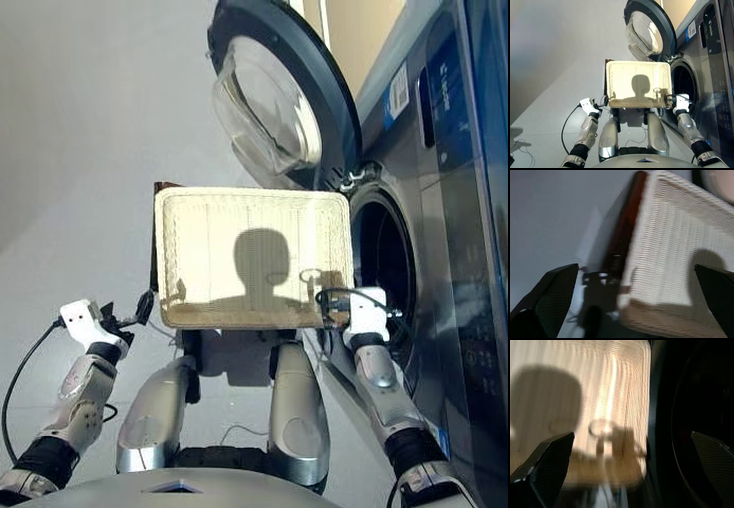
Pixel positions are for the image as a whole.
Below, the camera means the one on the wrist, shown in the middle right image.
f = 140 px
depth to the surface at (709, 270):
0.088 m
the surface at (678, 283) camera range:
0.319 m
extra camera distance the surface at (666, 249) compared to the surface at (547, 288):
0.241 m
